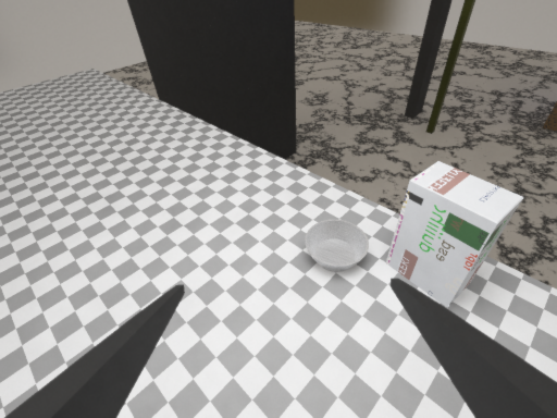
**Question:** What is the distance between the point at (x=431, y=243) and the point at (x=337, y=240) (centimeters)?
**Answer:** 10.5

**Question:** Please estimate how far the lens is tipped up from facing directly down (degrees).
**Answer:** 49

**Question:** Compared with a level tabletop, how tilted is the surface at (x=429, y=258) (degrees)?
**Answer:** 90

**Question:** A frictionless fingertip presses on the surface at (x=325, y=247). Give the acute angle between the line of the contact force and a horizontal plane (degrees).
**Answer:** 89

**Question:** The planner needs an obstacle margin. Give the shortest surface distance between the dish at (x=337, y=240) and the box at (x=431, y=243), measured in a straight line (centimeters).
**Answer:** 2.0

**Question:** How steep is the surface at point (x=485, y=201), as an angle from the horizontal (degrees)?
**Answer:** 0

